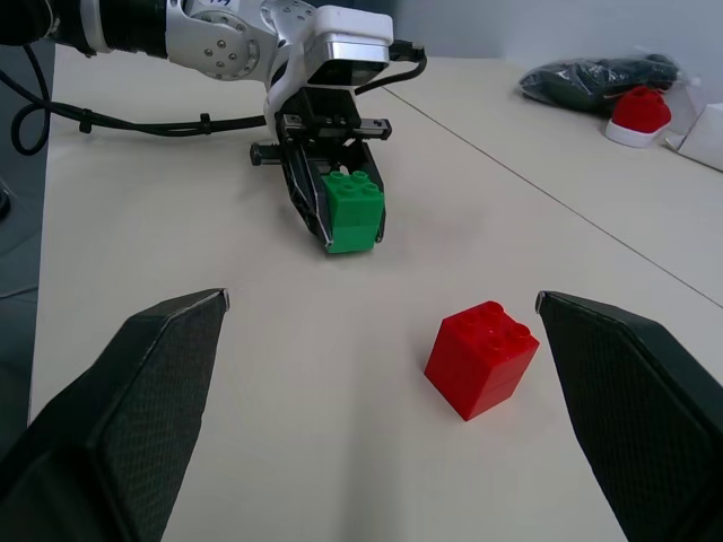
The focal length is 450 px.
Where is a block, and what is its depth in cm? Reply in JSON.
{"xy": [482, 350], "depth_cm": 18.0}
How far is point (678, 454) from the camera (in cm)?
5.9
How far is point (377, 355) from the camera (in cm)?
21.7
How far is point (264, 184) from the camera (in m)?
0.333
